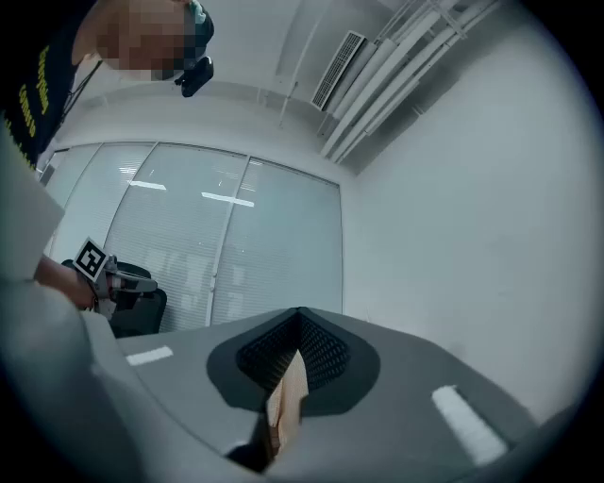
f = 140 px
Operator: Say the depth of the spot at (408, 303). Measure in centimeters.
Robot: Approximately 91.5 cm.
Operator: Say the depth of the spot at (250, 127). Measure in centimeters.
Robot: Approximately 148.6 cm.
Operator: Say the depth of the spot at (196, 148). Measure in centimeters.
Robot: Approximately 116.0 cm.
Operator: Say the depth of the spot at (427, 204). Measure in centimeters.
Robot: Approximately 90.5 cm.
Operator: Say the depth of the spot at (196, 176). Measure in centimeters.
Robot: Approximately 109.2 cm.
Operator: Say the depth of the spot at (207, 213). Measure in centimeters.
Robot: Approximately 105.2 cm.
